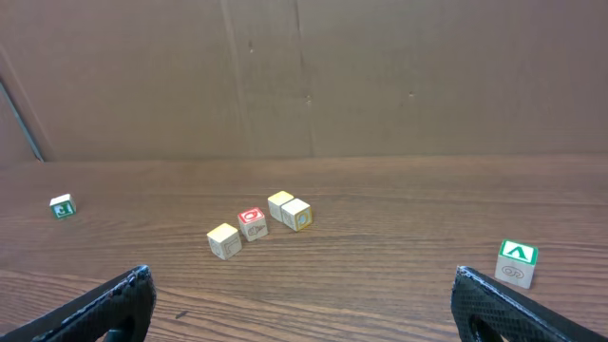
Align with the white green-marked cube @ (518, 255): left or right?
right

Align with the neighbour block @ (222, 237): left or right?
left

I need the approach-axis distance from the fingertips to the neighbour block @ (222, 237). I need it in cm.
approximately 24.1 cm

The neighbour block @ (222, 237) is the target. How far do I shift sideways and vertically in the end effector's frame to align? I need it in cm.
9.9 cm left, 16.4 cm down

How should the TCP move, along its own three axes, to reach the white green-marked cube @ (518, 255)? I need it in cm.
20.2 cm right, 12.0 cm down, 15.7 cm forward

